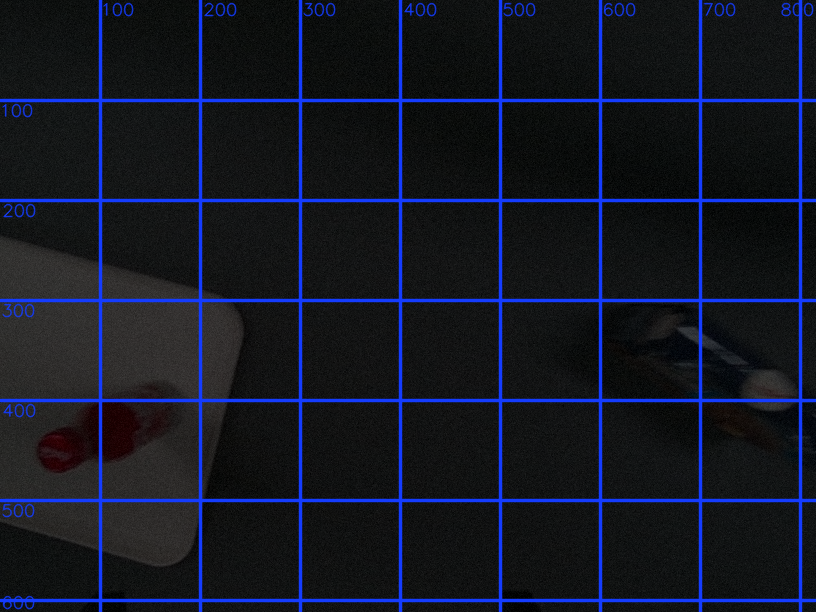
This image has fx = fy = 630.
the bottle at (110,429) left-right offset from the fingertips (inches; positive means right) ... -6
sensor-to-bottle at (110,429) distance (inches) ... 18
